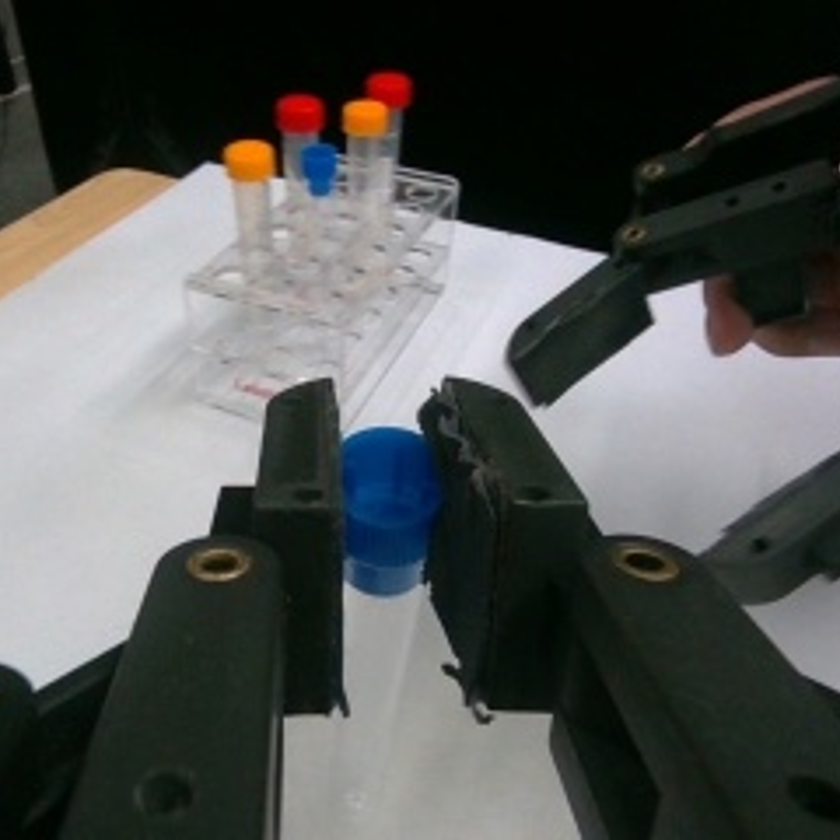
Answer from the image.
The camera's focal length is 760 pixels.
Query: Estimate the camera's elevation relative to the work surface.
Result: 25.2 cm
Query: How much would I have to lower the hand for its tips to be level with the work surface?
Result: 17.1 cm
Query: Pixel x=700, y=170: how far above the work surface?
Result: 16.9 cm
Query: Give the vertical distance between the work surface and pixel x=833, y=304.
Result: 14.0 cm
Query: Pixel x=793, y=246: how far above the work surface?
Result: 16.1 cm
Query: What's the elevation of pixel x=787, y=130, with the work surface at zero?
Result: 18.1 cm
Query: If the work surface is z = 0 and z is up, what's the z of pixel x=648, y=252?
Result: 15.6 cm
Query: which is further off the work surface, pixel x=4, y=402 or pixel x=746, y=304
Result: pixel x=746, y=304
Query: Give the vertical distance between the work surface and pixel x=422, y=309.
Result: 0.0 cm
